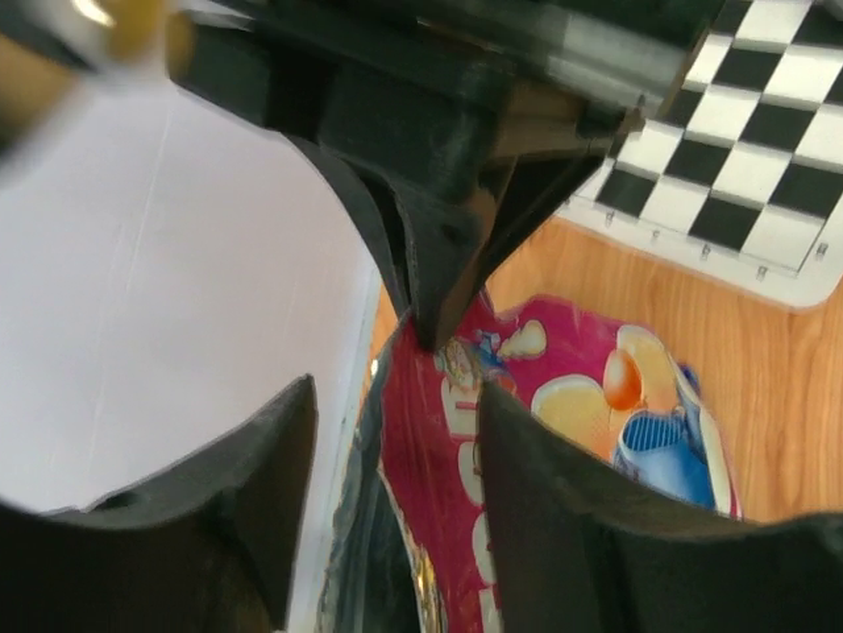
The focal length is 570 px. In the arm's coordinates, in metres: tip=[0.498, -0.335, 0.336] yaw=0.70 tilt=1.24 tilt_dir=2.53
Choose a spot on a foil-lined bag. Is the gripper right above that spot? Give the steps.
Foil-lined bag: pixel (586, 368)
Spot straight below the gripper: (457, 402)
Gap right in the picture ≈ 0.016 m
Gap up in the picture ≈ 0.022 m
Picture right, in the arm's axes = (cos(yaw), sin(yaw)) = (cos(0.70), sin(0.70)) = (0.765, 0.644)
Picture up, in the arm's axes = (-sin(yaw), cos(yaw)) = (-0.644, 0.765)
Move = gap right * picture right + gap up * picture up = 0.016 * (0.765, 0.644) + 0.022 * (-0.644, 0.765) = (-0.002, 0.027) m
Target = tip + move = (0.498, -0.335) + (-0.002, 0.027) = (0.496, -0.308) m
Distance to move = sqrt((-0.002)^2 + 0.027^2) = 0.027 m
Lined up (within 0.02 m)? 0.027 >= 0.02, so no
